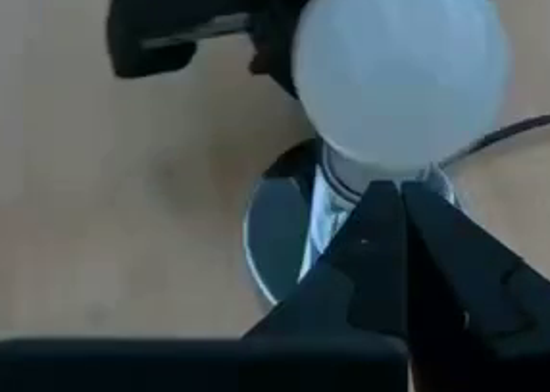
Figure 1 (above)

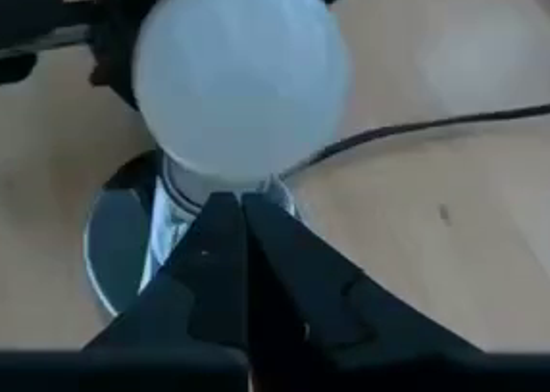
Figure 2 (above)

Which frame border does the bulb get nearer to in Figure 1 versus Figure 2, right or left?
Right.
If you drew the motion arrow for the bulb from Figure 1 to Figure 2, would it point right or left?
Left.
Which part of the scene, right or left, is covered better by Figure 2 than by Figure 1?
Right.
